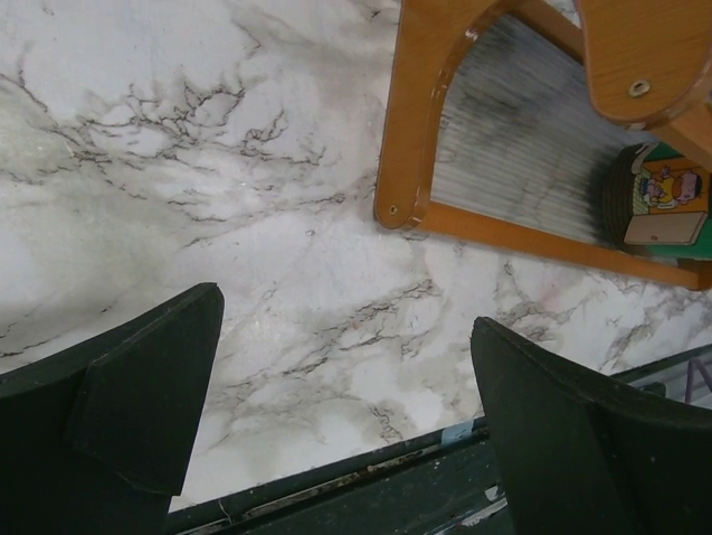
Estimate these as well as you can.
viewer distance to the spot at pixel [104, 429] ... 3.3 inches
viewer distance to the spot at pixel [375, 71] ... 10.9 inches
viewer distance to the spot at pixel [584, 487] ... 2.9 inches
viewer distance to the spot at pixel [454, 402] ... 13.5 inches
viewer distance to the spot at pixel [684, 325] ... 22.7 inches
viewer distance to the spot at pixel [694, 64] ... 5.6 inches
